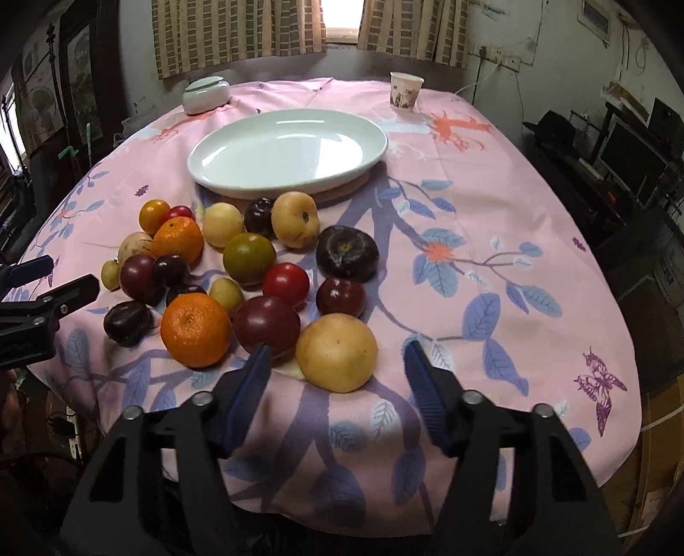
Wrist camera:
> From where the camera stands, is the pale yellow fruit near (x=222, y=223) or the tan round fruit near (x=336, y=352) closer? Return JSON.
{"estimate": "tan round fruit"}
> Find the depth of the orange fruit near (x=196, y=325). Give it in inches. Return JSON.
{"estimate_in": 5.1}
> What does the tan round fruit near (x=336, y=352) measure across, in inches? Return JSON.
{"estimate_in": 1.7}
> In three-dimensional space, how far apart are the tan round fruit near (x=336, y=352) and the pale yellow fruit near (x=222, y=223), in inches? Return JSON.
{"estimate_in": 5.6}
> Could you estimate how far the white plate near (x=312, y=151) is from the camera, in inches? Return JSON.
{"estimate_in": 12.6}
